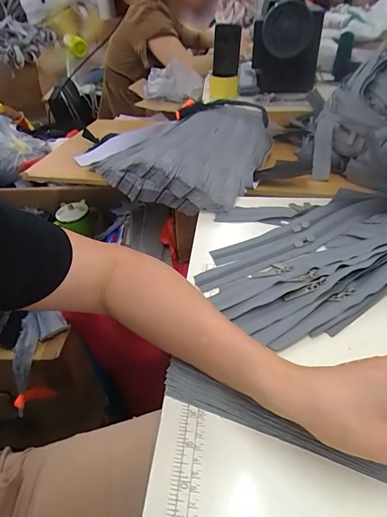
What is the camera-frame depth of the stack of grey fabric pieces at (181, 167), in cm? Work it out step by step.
Edge pixels: (122, 193), (260, 114)
True size across the view: about 31.1 cm
Size in the image = sqrt((260 - 122)^2 + (193 - 114)^2) = 159 px
Focal length: about 350 px
Distance from the camera = focal length * true size / size in the image = 350 * 31.1 / 159 = 68.5 cm
